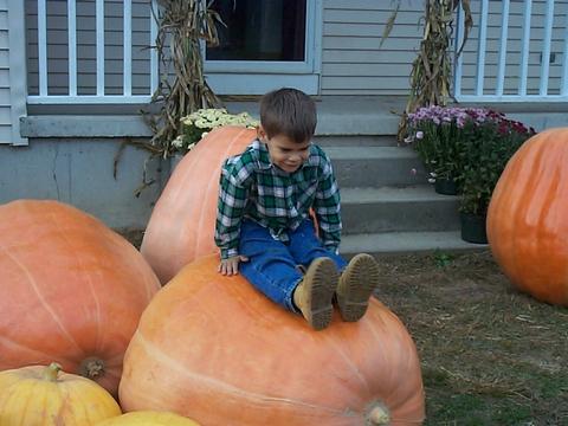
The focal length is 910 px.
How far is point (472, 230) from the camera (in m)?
5.988
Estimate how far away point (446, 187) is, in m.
6.234
